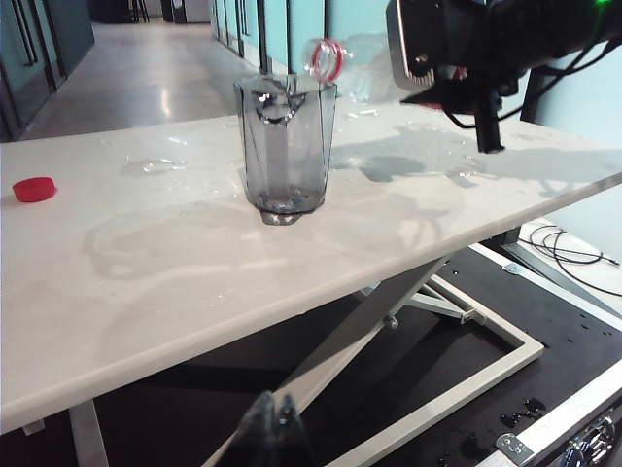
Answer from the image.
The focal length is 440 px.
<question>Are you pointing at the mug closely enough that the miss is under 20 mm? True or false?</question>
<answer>false</answer>
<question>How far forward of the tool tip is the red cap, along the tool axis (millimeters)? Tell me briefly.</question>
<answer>Close to 296 mm.</answer>
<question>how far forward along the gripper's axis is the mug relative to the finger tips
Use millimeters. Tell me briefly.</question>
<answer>About 260 mm, forward only.</answer>
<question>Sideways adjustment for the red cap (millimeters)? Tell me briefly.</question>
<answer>246 mm left, roughly.</answer>
